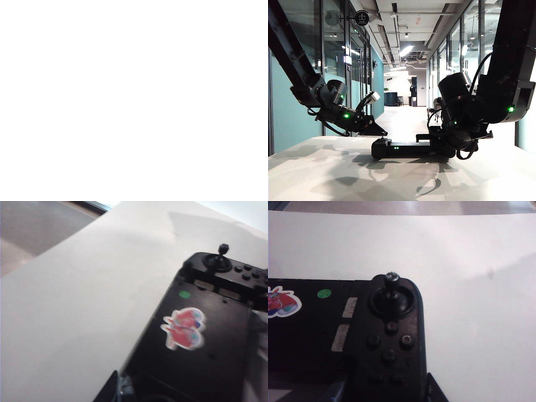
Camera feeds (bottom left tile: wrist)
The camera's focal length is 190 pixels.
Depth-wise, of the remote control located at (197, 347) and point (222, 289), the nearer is the remote control located at (197, 347).
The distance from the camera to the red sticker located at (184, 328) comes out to 16.0 cm.
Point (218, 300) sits 18.9 cm from the camera.
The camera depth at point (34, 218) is 140.1 cm.
